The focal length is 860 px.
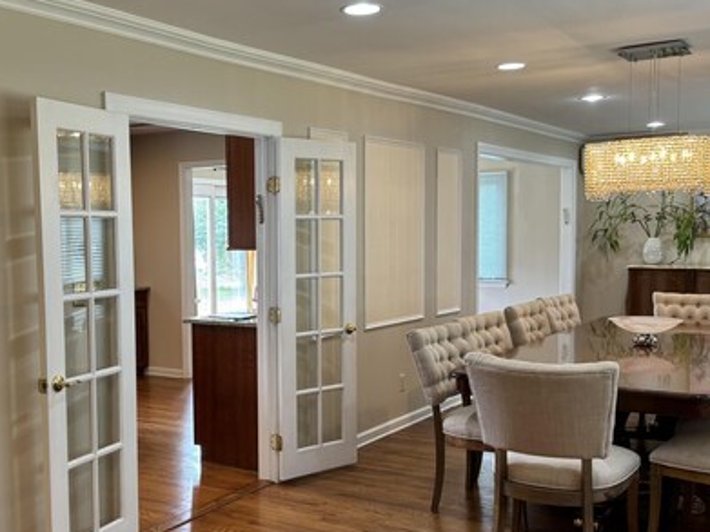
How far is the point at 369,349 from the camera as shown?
18.8 feet

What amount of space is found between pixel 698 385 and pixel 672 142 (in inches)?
76.8

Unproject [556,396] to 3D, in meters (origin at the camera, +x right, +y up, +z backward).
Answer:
(0.76, -0.50, -3.35)

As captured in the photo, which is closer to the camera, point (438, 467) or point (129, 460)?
point (129, 460)

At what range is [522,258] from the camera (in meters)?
9.57

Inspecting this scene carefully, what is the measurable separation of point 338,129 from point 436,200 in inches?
55.6

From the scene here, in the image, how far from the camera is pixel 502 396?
347 cm

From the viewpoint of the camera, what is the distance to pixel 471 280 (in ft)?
23.2

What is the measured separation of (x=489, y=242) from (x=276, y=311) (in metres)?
5.27

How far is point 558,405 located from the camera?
336 centimetres

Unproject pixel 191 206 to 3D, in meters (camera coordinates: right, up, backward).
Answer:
(-1.63, 0.60, -8.46)

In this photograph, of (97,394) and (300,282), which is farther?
(300,282)

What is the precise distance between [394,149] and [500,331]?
1539 mm

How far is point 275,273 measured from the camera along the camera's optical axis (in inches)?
188

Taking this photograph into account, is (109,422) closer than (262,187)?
Yes

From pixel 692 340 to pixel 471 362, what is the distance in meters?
2.21

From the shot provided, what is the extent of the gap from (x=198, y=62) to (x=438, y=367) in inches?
76.9

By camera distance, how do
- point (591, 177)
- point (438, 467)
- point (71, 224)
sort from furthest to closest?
point (591, 177)
point (438, 467)
point (71, 224)

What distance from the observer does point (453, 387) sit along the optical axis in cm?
450

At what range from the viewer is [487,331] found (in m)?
5.02

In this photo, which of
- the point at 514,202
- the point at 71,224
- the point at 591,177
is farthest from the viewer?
the point at 514,202

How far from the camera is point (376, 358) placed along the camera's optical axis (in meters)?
5.83

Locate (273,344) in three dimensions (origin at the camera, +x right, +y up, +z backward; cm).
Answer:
(-46, -44, -482)
